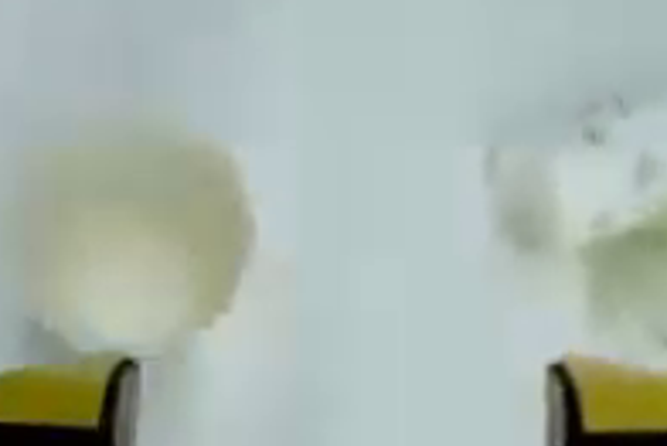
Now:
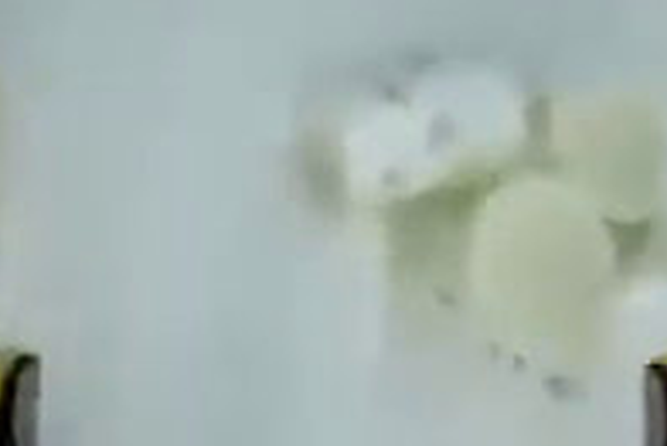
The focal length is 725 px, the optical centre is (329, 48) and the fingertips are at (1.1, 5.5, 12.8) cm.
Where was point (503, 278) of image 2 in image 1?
out of view
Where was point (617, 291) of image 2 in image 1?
out of view
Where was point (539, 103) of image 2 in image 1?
out of view
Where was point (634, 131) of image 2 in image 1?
out of view
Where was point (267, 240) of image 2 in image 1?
[478, 292]
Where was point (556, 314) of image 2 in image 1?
out of view
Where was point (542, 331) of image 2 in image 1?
out of view
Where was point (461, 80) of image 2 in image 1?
[656, 119]
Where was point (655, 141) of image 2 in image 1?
out of view
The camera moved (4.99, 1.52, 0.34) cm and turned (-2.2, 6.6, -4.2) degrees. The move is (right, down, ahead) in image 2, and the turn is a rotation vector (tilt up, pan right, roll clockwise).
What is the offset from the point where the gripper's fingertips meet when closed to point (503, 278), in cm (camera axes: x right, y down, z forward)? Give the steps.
Same point in image 1: out of view, so can't triangulate
Depth by eye: about 25.2 cm
Right of the camera: about 6.4 cm
Down from the camera: about 8.5 cm
From the fingertips = (right, down, depth) - fingertips = (6.4, 8.5, 25.2) - (1.1, 5.5, 12.8) = (5.3, 3.0, 12.4) cm
Is that point where the fingertips would close? no
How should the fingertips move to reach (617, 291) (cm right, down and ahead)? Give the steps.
Same point in image 1: out of view, so can't triangulate
Depth by eye: about 26.9 cm
Right of the camera: about 11.8 cm
Down from the camera: about 10.0 cm
From the fingertips = (right, down, depth) - fingertips = (11.8, 10.0, 26.9) - (1.1, 5.5, 12.8) = (10.7, 4.5, 14.1) cm
Is that point where the fingertips would close? no
